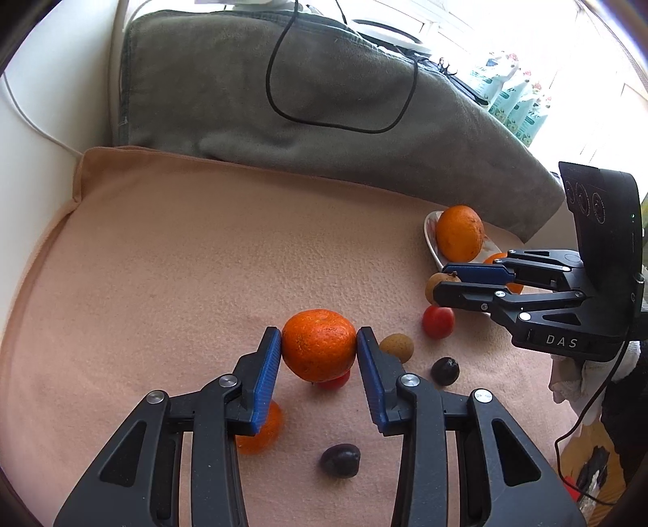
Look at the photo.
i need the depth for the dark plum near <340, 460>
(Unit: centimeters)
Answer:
Estimated at 11.3 centimeters.
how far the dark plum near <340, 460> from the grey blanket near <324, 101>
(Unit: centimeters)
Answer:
approx 30.9 centimeters
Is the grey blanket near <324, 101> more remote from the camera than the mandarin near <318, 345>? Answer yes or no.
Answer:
Yes
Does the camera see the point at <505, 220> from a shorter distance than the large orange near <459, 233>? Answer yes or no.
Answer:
No
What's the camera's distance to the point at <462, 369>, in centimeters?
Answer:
Roughly 19.5 centimeters.
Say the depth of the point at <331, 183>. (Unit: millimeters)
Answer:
About 305 millimeters from the camera.
